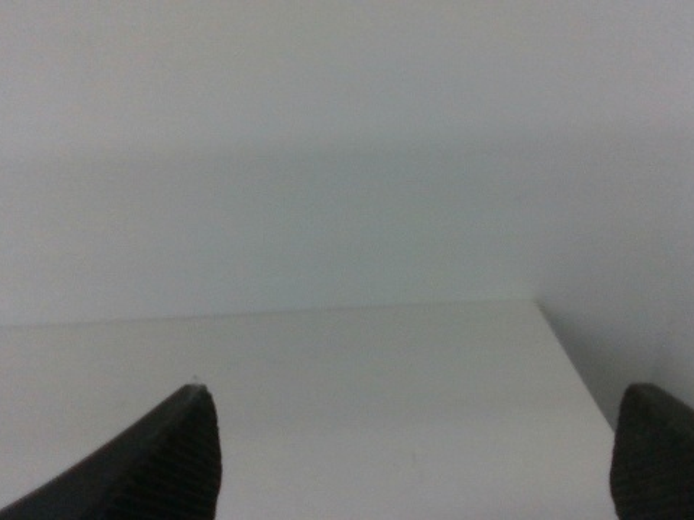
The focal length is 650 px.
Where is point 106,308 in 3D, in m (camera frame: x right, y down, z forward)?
(-0.242, 0.049, 0.672)

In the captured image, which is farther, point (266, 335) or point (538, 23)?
point (266, 335)

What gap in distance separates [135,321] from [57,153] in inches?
7.08

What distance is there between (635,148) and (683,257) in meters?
0.130

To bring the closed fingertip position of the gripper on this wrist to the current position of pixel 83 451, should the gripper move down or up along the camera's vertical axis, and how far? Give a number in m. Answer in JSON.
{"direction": "down", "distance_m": 0.109}

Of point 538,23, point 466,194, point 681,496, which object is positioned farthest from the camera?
point 466,194

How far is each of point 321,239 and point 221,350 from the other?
0.143 metres

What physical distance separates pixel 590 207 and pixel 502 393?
0.747ft

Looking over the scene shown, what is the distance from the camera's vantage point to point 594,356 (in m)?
0.715

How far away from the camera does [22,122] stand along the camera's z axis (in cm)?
59.1

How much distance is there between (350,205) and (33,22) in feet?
1.013

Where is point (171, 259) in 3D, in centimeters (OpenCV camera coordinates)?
(-17.2, -0.1, 65.0)

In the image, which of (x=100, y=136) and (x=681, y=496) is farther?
(x=100, y=136)

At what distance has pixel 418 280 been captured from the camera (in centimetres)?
66.7

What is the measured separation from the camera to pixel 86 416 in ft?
1.753

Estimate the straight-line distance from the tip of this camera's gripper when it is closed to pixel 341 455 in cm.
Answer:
36.7

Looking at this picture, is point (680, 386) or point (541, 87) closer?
point (541, 87)

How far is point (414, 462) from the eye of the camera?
458 millimetres

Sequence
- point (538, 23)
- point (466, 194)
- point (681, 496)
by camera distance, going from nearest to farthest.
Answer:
point (681, 496), point (538, 23), point (466, 194)

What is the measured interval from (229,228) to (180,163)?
7.6cm

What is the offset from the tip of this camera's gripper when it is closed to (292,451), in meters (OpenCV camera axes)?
(-0.051, 0.107, 0.358)

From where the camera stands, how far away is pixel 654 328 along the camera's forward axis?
702mm

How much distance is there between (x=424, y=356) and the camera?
23.12 inches

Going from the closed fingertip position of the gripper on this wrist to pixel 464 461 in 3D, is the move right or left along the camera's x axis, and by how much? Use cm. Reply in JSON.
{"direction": "right", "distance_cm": 7.1}

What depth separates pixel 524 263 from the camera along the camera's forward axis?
0.664m

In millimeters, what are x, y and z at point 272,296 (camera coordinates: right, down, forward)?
(-76, 38, 670)

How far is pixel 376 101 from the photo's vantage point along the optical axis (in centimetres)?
58.9
